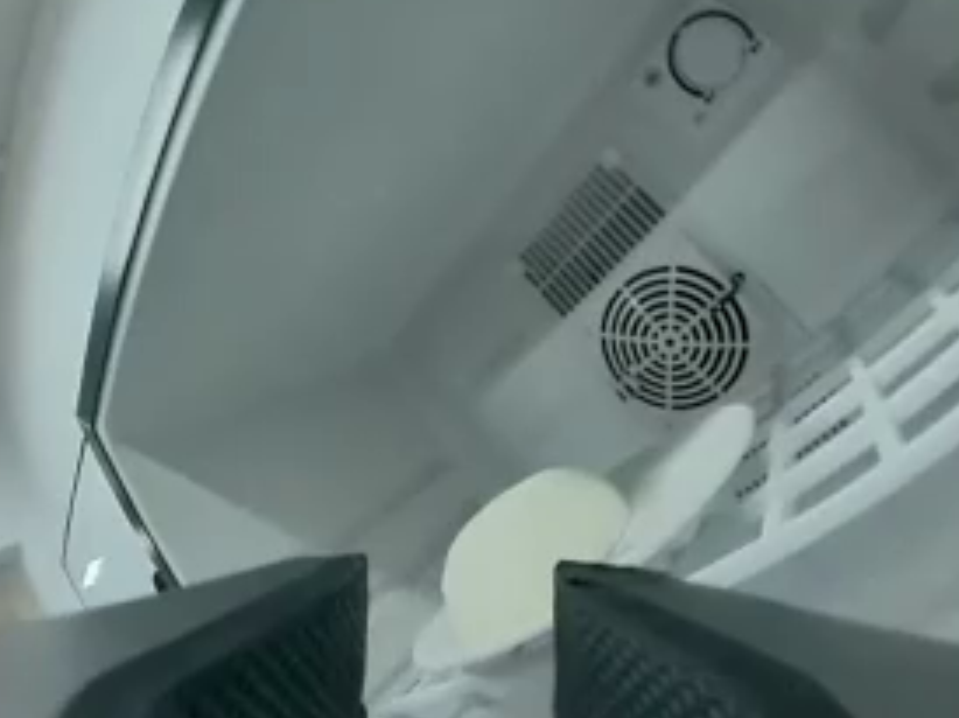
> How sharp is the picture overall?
Soft and slightly blurry
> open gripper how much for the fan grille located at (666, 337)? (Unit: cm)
The fan grille located at (666, 337): about 8.1cm.
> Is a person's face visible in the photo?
No, there is no face in view.
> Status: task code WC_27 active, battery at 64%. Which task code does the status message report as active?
The active task code is WC_27.
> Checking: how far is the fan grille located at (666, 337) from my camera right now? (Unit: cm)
That's 27.0cm.
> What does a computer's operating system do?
It manages the computer's hardware and lets other programs run.
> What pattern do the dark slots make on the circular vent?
Concentric rings split by spokes
